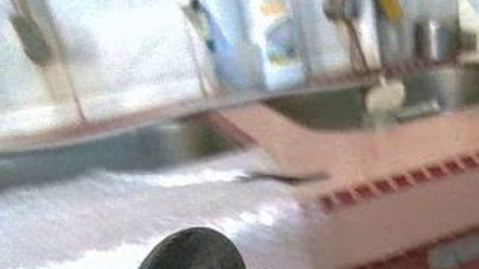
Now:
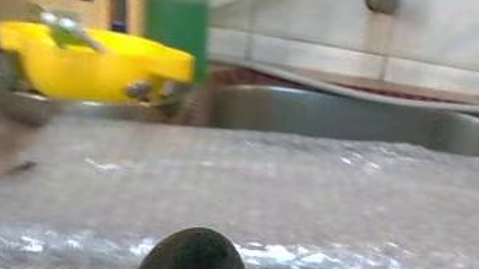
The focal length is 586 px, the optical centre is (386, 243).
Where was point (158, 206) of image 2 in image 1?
out of view
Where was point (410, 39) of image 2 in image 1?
[90, 74]
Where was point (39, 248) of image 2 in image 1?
out of view
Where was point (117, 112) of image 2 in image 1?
out of view
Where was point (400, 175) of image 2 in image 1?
[8, 221]
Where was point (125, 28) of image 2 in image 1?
out of view
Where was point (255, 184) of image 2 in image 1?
out of view
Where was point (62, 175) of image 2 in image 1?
out of view
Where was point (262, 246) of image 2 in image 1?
out of view
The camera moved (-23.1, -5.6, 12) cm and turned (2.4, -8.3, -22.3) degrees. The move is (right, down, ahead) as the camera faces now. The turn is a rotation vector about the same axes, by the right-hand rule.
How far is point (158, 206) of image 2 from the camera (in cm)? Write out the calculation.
Same point in image 1: out of view, so can't triangulate
Estimated depth ≈ 32.0 cm
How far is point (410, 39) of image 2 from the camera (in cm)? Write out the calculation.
Same point in image 1: (90, 74)
Lens distortion: small
With the camera's turn undone = (90, 74) rotated by (-2.4, 8.3, 22.3) degrees = (265, 30)
Shift in x = 265 - 410 = -145 px
Pixels from centre = 265 - 386 = -121 px
Depth = (focal length * move right - pixels from centre * move ahead) / shift = (586 * (-23.1) - (-121) * 12) / (-145) = (-13536.6 - (-1452)) / (-145) = -12084.6 / (-145) = 83.3 cm
